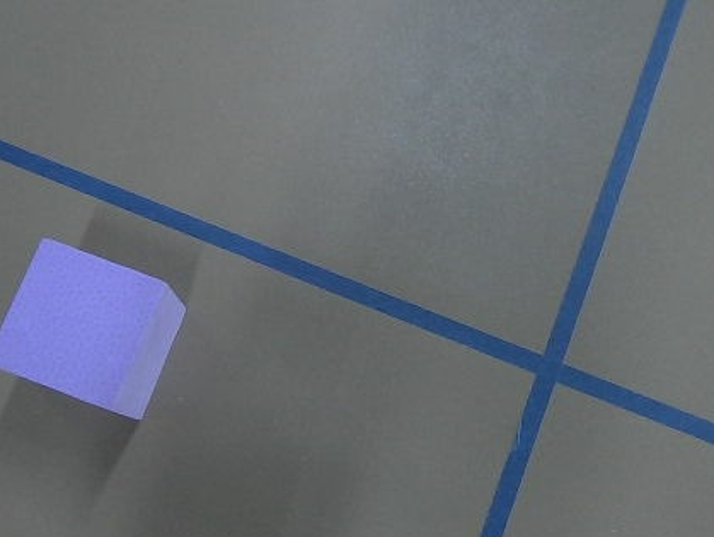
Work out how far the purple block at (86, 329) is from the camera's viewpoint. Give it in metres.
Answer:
The estimated depth of the purple block at (86, 329) from the camera is 0.340 m.
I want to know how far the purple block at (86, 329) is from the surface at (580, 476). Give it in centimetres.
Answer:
Measured in 3D, the distance from the purple block at (86, 329) to the surface at (580, 476) is 24.9 cm.
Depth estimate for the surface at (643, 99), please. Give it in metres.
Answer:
The estimated depth of the surface at (643, 99) from the camera is 0.449 m.
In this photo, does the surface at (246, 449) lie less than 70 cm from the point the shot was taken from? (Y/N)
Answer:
Y
